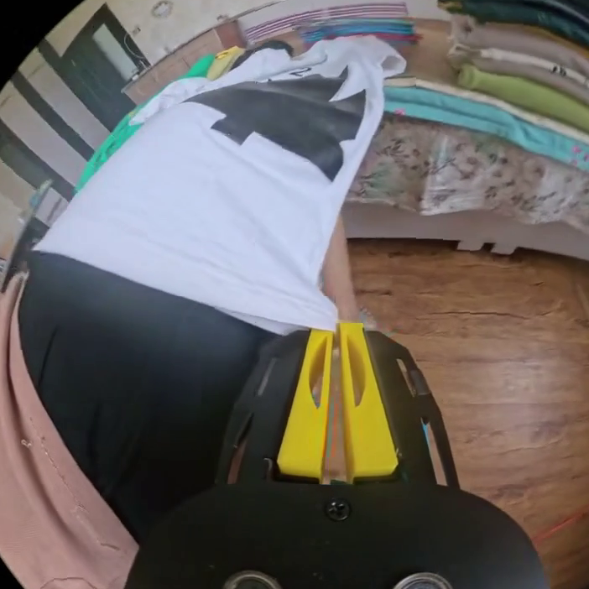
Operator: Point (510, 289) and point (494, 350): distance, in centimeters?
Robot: roughly 26.2 centimetres
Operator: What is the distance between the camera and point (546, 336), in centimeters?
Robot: roughly 52.0 centimetres
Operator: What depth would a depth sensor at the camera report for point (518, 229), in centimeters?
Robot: roughly 54.4 centimetres
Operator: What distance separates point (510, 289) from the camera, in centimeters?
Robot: roughly 64.4 centimetres
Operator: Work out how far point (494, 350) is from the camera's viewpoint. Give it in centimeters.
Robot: roughly 59.5 centimetres
